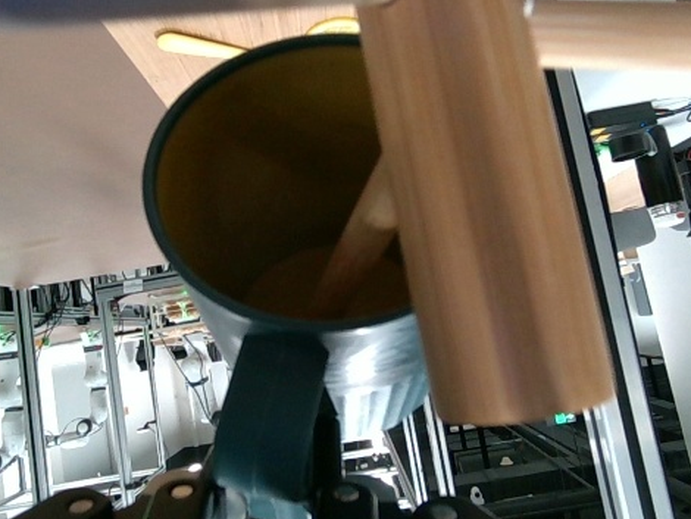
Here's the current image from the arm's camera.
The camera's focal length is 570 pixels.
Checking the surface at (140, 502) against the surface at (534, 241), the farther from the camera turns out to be the surface at (140, 502).
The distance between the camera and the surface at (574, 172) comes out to 50 centimetres.
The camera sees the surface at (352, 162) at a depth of 17 centimetres.
